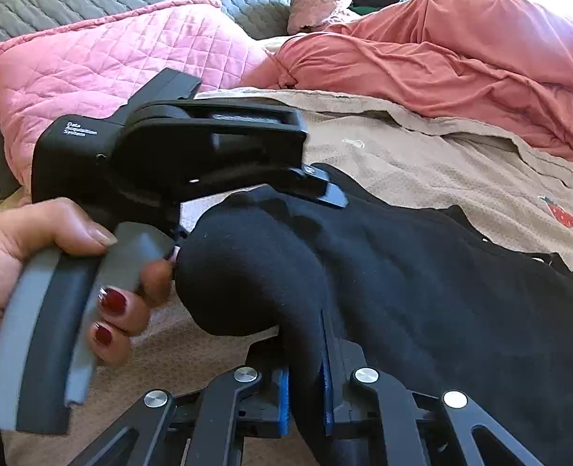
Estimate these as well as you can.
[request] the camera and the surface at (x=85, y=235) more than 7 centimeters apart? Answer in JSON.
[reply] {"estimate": true}
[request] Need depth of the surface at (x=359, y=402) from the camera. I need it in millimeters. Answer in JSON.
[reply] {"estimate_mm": 66}
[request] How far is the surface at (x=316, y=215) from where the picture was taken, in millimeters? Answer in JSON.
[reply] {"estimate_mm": 183}
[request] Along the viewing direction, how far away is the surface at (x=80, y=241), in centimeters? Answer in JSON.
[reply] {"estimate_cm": 9.6}
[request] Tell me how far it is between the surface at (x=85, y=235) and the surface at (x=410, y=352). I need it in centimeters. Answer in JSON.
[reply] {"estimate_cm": 16.2}
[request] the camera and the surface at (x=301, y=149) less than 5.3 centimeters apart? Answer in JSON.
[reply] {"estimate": false}
